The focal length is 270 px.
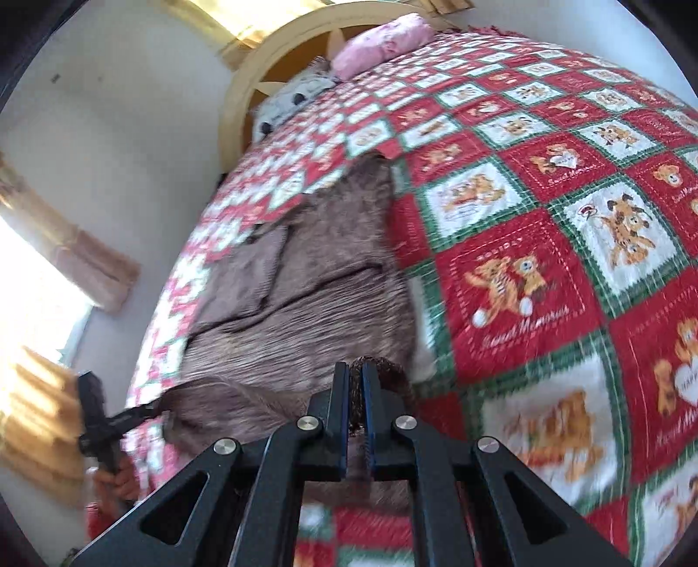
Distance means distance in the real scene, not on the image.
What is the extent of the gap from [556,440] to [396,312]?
0.422ft

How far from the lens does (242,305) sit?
32.6 cm

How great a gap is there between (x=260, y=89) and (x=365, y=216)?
1.77 metres

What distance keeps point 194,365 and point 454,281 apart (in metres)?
0.38

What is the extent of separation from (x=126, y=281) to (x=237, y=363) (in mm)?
1627

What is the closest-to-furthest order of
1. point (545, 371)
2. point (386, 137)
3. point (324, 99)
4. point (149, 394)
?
point (545, 371)
point (386, 137)
point (149, 394)
point (324, 99)

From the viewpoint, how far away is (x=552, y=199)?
0.481 feet

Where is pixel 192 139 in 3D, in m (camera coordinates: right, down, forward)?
(-1.230, -1.249, 1.527)

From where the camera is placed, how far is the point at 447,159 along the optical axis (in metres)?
0.25

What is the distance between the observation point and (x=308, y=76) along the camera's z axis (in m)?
1.10

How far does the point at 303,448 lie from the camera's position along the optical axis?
68 millimetres

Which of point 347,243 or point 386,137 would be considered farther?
point 386,137

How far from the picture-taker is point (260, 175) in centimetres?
73.3

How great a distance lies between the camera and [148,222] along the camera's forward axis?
1.50m

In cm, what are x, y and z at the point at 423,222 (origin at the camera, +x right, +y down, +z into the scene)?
(6.1, -6.7, 21.7)

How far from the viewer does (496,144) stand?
0.717 feet

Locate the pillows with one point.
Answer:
(384, 39)

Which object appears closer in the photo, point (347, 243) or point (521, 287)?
point (521, 287)
